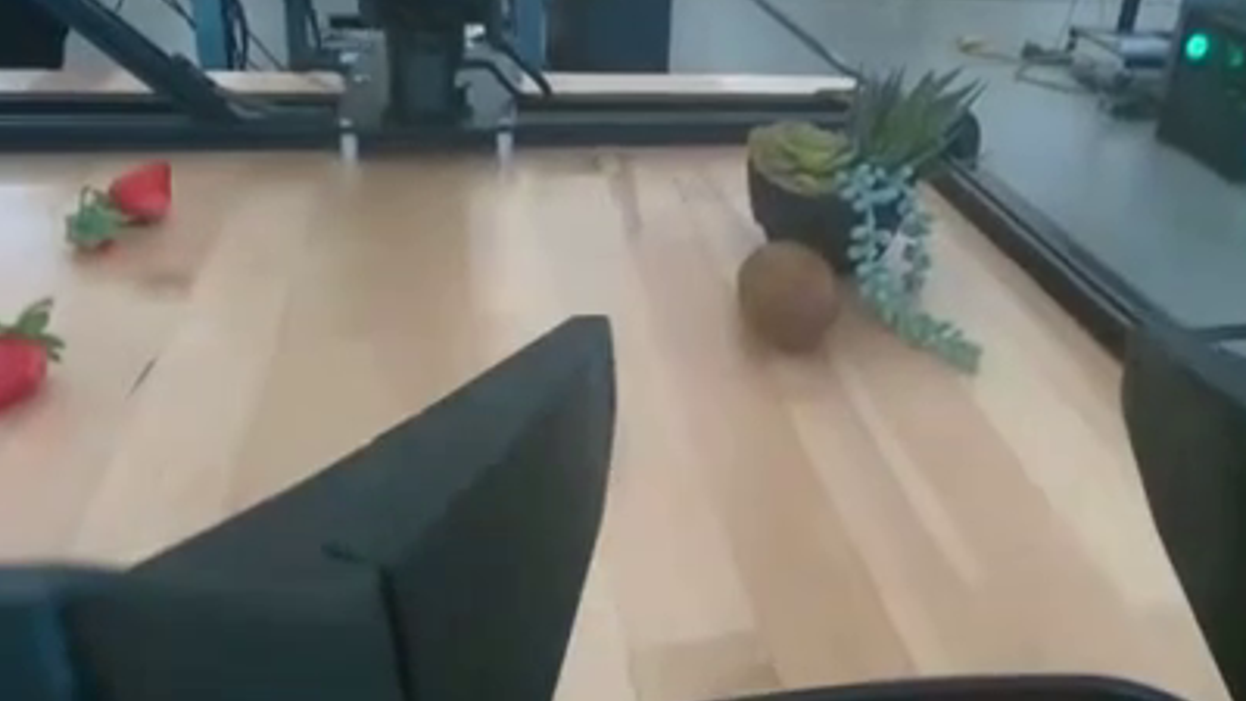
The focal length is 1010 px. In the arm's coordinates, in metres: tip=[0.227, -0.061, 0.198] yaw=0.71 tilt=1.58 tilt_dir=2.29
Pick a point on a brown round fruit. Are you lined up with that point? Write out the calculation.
Brown round fruit: pixel (786, 288)
Going straight down, the gripper lands: below the picture
Error right in the picture ≈ 0.013 m
Error up in the picture ≈ 0.375 m
Picture right, in the arm's axes = (cos(yaw), sin(yaw)) = (cos(0.71), sin(0.71)) = (0.758, 0.652)
Picture up, in the arm's axes = (-sin(yaw), cos(yaw)) = (-0.652, 0.758)
Move = error right * picture right + error up * picture up = 0.013 * (0.758, 0.652) + 0.375 * (-0.652, 0.758) = (-0.235, 0.293) m
New position = tip + move = (0.227, -0.061) + (-0.235, 0.293) = (-0.008, 0.232) m
Distance to move = sqrt((-0.235)^2 + 0.293^2) = 0.376 m
Lined up (within 0.02 m)? 0.376 >= 0.02, so no
